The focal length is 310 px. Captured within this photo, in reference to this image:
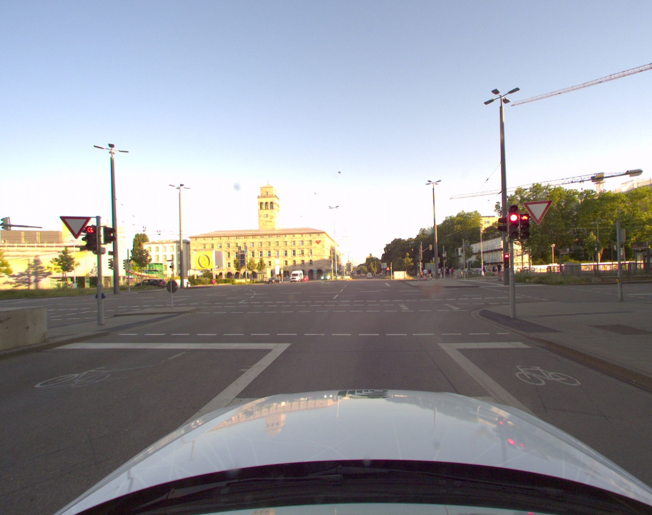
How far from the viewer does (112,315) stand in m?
14.4

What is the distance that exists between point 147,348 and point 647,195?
8692 centimetres

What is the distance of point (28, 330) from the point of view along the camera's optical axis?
23.1 feet

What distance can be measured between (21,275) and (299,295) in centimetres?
7373

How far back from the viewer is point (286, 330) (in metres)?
8.44

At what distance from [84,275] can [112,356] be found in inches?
2863

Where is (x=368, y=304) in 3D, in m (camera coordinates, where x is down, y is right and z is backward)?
(2.23, 2.11, -14.37)

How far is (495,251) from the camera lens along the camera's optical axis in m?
66.9

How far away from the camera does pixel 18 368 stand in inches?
222

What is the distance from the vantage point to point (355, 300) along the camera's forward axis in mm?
16189

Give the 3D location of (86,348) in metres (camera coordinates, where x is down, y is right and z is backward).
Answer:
(1.91, -4.98, -6.96)

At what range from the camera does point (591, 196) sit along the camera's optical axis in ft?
211

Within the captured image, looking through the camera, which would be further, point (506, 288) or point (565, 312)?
point (506, 288)

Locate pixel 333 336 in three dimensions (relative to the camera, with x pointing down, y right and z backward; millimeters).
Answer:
(1927, 220, -7529)

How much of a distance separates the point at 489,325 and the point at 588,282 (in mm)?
19732

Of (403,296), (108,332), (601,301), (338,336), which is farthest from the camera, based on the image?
(403,296)

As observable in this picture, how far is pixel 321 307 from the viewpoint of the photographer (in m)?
13.7

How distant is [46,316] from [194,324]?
341cm

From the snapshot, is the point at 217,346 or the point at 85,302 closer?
the point at 217,346

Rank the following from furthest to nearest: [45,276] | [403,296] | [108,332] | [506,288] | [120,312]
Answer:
[45,276] → [506,288] → [403,296] → [120,312] → [108,332]

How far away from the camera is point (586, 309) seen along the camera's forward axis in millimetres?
10140

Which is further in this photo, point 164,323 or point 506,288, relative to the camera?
point 506,288

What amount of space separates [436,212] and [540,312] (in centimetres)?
3715
